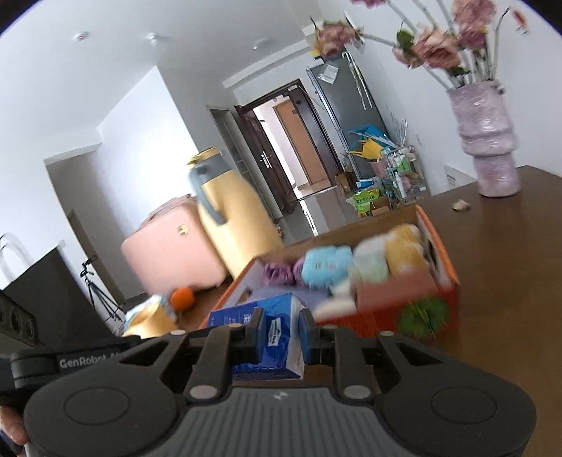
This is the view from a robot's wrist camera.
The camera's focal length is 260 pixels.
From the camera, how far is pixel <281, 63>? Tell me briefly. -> Pixel <281, 63> sits 12.0 ft from the camera.
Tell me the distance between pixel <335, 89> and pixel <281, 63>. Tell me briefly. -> The vector from pixel <335, 89> to pixel <281, 63> has a length of 6.5 ft.
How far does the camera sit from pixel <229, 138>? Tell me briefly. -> In camera coordinates, pixel <229, 138> has a depth of 11.7 ft.
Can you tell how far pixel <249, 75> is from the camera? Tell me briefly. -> The range from the camera to pixel <249, 75> is 12.3 ft.
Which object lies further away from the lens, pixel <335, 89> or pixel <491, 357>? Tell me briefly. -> Of pixel <335, 89> and pixel <491, 357>, the camera is farther from pixel <335, 89>.
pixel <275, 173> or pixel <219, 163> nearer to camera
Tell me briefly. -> Checking pixel <275, 173> against pixel <219, 163>, the one with less depth is pixel <219, 163>.
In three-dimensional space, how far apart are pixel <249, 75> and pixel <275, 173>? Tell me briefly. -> The actual distance between pixel <249, 75> and pixel <275, 173> is close to 6.1 ft.
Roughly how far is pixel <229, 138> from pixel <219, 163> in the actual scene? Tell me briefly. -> Pixel <229, 138> and pixel <219, 163> are 11.4 ft apart.
